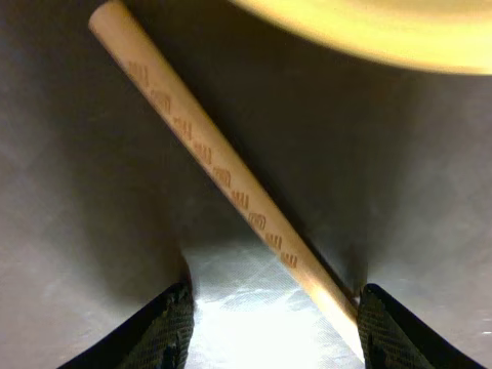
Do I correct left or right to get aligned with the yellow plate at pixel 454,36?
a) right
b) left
a) right
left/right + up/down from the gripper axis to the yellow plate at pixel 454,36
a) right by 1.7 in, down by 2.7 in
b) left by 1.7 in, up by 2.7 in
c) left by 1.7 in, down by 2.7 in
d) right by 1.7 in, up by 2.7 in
d) right by 1.7 in, up by 2.7 in
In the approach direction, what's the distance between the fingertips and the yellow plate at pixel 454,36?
0.5 in.
